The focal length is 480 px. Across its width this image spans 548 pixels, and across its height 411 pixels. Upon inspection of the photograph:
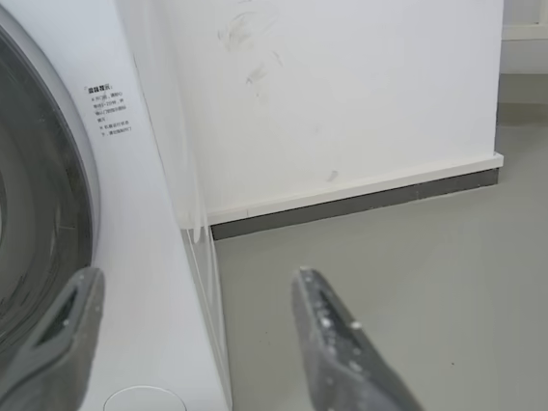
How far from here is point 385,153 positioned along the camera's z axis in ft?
3.899

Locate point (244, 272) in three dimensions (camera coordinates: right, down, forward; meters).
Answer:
(-0.068, 0.152, 1.083)

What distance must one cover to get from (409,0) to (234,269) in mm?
658

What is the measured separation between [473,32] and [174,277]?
2.863 feet

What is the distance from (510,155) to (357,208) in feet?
1.458

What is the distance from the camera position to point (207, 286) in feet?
2.305

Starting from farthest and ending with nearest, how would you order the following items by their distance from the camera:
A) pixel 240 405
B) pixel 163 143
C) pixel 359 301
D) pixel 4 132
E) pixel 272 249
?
pixel 272 249 → pixel 359 301 → pixel 240 405 → pixel 163 143 → pixel 4 132

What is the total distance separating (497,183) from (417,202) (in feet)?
0.617

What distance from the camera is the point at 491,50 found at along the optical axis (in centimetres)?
110.1

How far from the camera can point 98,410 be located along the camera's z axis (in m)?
0.605

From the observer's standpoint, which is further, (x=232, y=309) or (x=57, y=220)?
(x=232, y=309)

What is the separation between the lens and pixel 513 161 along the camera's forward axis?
133.6cm

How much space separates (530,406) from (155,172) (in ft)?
1.927

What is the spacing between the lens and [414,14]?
3.485 ft

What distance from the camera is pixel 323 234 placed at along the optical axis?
1177mm

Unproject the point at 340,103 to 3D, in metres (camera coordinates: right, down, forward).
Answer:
(0.139, -0.223, 1.127)

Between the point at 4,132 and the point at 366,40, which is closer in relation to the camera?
the point at 4,132

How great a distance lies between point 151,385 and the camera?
23.59 inches

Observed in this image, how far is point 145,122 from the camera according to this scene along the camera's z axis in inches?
17.79

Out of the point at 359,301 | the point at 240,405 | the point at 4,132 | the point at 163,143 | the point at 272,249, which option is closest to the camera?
the point at 4,132

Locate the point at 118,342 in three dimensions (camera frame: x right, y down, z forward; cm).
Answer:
(-19.2, 16.8, 55.8)

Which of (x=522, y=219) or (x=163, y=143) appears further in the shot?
(x=522, y=219)

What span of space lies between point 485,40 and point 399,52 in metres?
0.173
